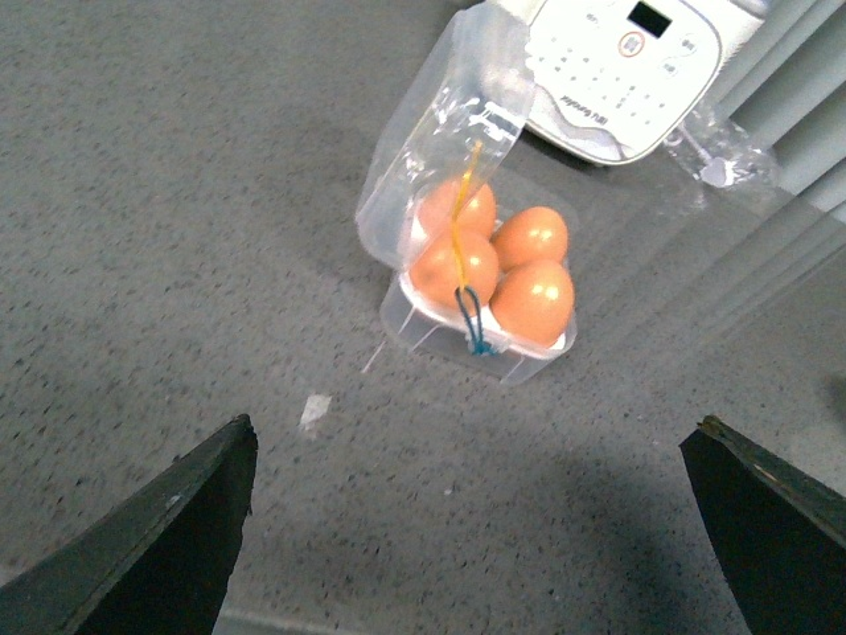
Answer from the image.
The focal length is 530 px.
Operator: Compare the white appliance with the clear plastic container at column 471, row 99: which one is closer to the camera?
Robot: The clear plastic container.
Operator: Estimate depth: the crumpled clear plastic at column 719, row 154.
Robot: 0.638 m.
